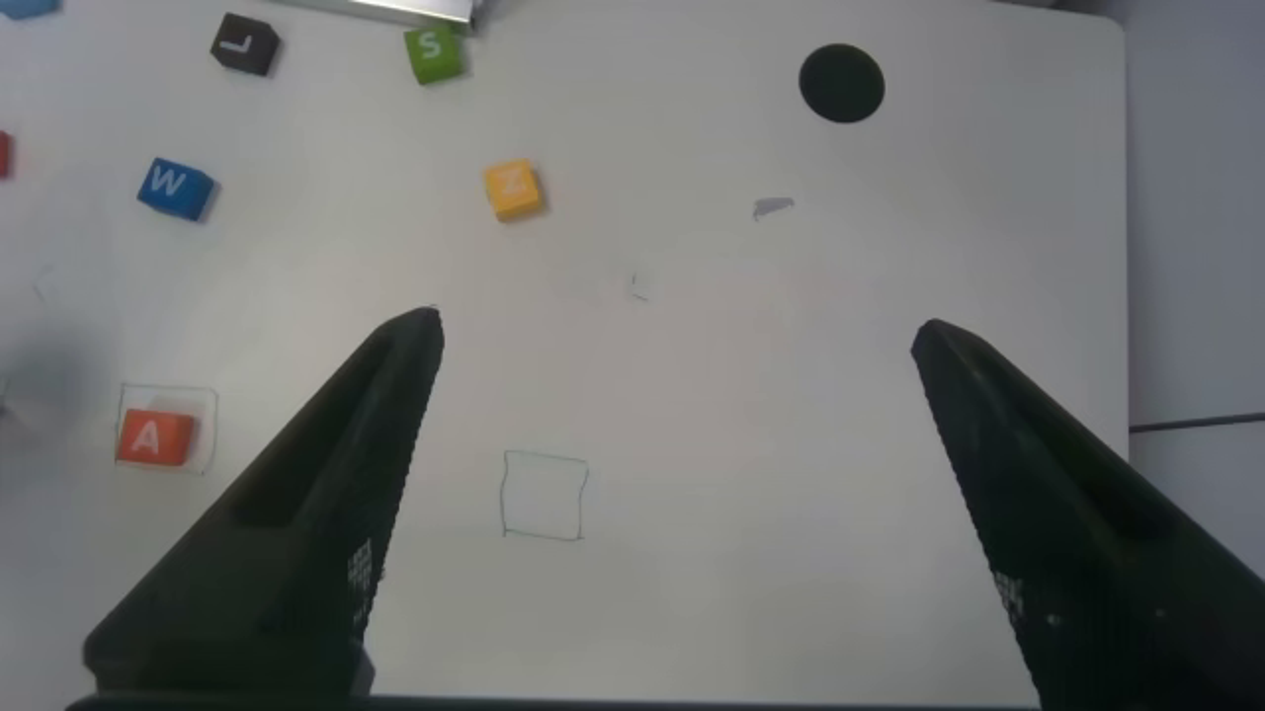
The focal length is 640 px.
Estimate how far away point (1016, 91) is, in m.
0.439
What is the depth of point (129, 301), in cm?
38.9
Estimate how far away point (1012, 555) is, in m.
0.089
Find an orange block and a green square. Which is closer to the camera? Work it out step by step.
Orange block: at (155, 435), depth ≈ 36.3 cm
Green square: at (431, 42), depth ≈ 40.7 cm
Compare the depths: 36.3 < 40.7
Closer: orange block
